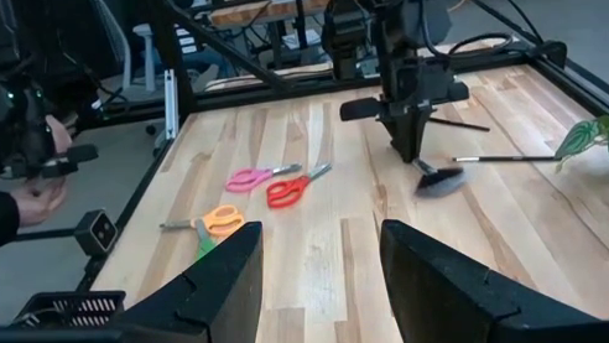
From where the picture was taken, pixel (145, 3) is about 76.4 cm away.
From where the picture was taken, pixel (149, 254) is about 53.2 cm away.
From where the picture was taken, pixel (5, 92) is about 43.6 cm away.
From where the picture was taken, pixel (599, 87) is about 241.7 cm away.
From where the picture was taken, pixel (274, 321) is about 41.5 cm away.
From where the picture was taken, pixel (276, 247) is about 50.6 cm away.
